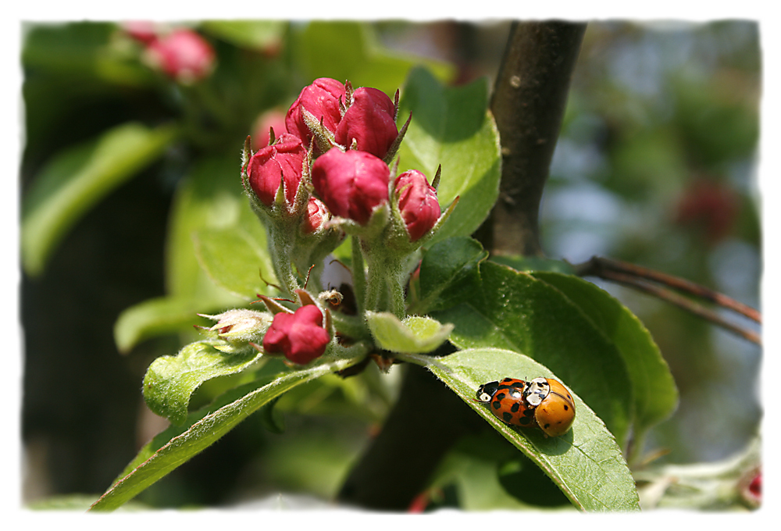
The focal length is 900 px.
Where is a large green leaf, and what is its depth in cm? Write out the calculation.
Location: (209, 430)
Opposite edges: (90, 507), (364, 351)
Apparent size = √((364 - 90)² + (507 - 351)²) = 315 px
Actual size ≈ 3.4 cm
Depth = focal length · actual size / apparent size = 900 · 3.4 / 315 = 9.7 cm
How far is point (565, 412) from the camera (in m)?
0.094
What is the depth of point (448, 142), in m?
0.122
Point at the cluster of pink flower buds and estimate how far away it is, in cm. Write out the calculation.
Location: (340, 186)
Opposite edges: (303, 361), (350, 85)
Apparent size = √((350 - 303)² + (361 - 85)²) = 280 px
Actual size ≈ 3.0 cm
Depth = focal length · actual size / apparent size = 900 · 3.0 / 280 = 9.6 cm
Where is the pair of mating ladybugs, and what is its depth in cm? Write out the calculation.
Location: (530, 404)
Opposite edges: (477, 391), (574, 414)
Apparent size = √((574 - 477)² + (414 - 391)²) = 100 px
Actual size ≈ 1.1 cm
Depth = focal length · actual size / apparent size = 900 · 1.1 / 100 = 9.9 cm
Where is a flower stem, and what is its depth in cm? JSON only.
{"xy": [358, 275], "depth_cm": 10.5}
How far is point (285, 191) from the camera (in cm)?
9.8
